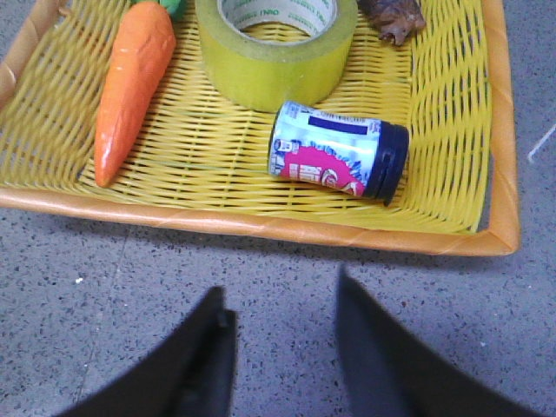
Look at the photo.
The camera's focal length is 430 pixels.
Q: How long is the dark cap in actual size? Reply in plain English.
A: 4.4cm, roughly.
Q: I'd like to know the width of the dark cap. Reply in plain English.
A: 1.7cm or so.
Q: Tell which is farther away: the orange plastic carrot or the dark cap. Reply in plain English.
A: The orange plastic carrot sits farther back.
Q: From this vantage point, how far off is the yellow woven plastic basket? Reply in plain English.
A: Maybe 26.9cm.
